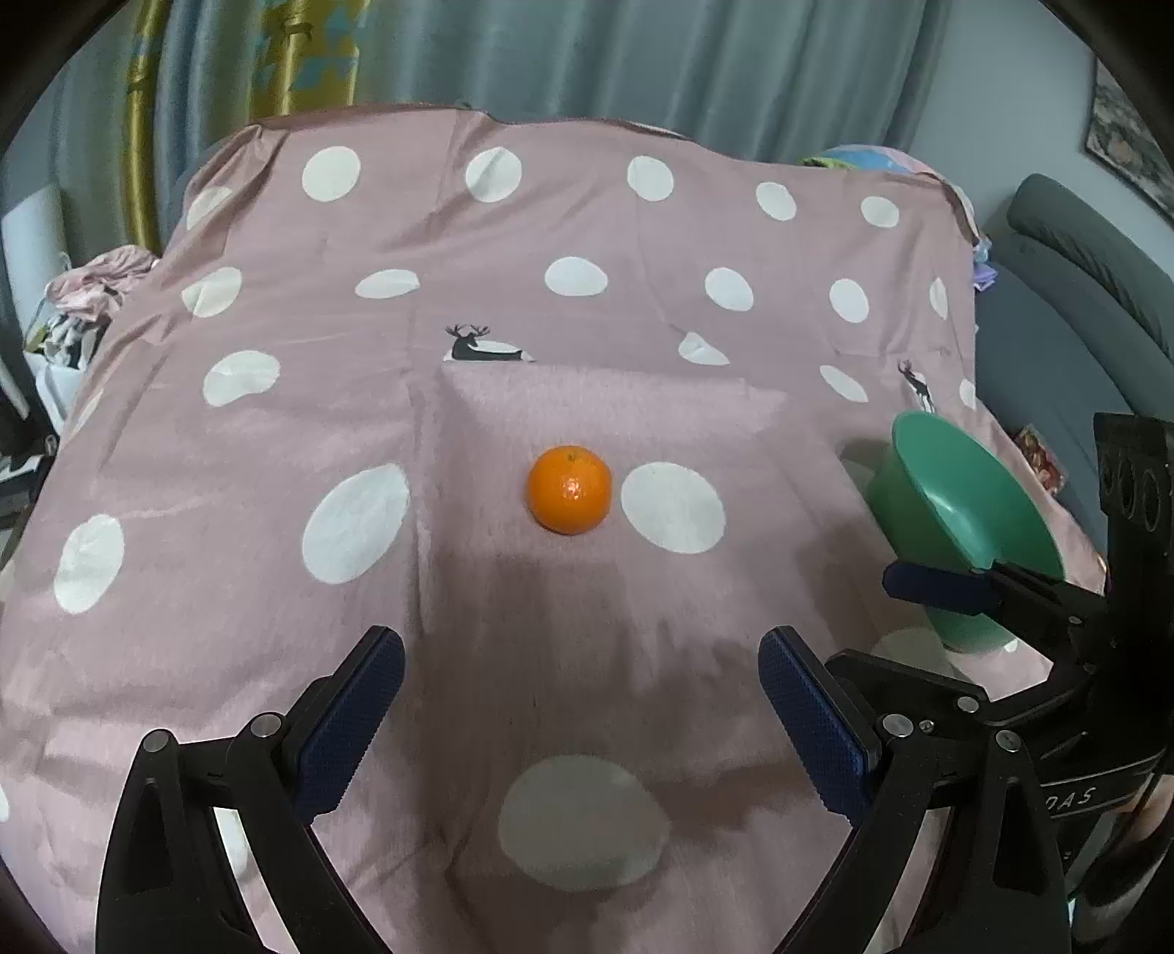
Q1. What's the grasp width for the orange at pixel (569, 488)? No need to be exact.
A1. about 4 cm

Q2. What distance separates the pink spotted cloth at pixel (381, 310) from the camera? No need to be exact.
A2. about 36 cm

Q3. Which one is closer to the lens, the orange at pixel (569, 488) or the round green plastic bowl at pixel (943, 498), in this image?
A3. the orange

